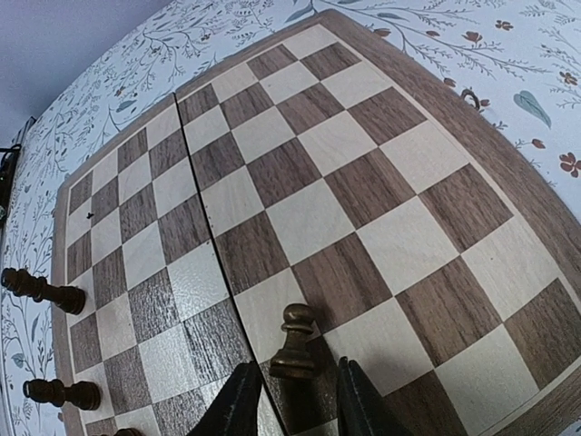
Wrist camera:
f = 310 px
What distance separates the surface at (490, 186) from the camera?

110 mm

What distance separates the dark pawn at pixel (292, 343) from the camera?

100 mm

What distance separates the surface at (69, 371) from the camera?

137 mm

